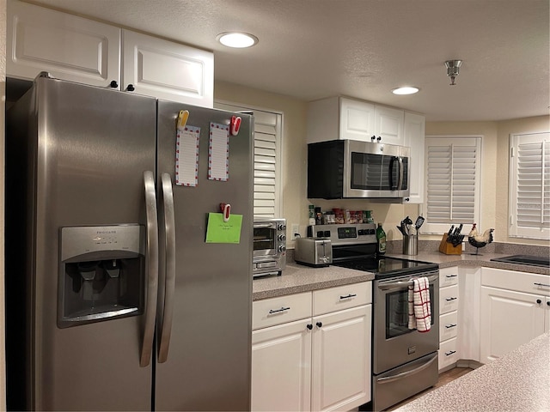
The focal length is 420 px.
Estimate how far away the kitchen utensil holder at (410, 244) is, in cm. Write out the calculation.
Edges: (410, 234), (410, 255)
Actual size ≈ 19.0 cm
Size in pixels = 255 - 234 = 21 px
Distance = focal length × actual size / size in pixels = 420 × 19.0 / 21 = 380.0 cm
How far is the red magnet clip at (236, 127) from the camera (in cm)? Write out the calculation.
Edges: (236, 116), (234, 136)
Actual size ≈ 8.8 cm
Size in pixels = √((236 - 234)² + (136 - 116)²) = 20 px
Distance = focal length × actual size / size in pixels = 420 × 8.8 / 20 = 184.8 cm
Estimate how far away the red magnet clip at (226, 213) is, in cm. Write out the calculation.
Edges: (225, 202), (225, 221)
Actual size ≈ 8.2 cm
Size in pixels = 221 - 202 = 19 px
Distance = focal length × actual size / size in pixels = 420 × 8.2 / 19 = 181.3 cm
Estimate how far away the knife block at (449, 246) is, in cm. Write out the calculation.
Edges: (439, 245), (462, 245)
Actual size ≈ 21.1 cm
Size in pixels = 462 - 439 = 23 px
Distance = focal length × actual size / size in pixels = 420 × 21.1 / 23 = 385.3 cm
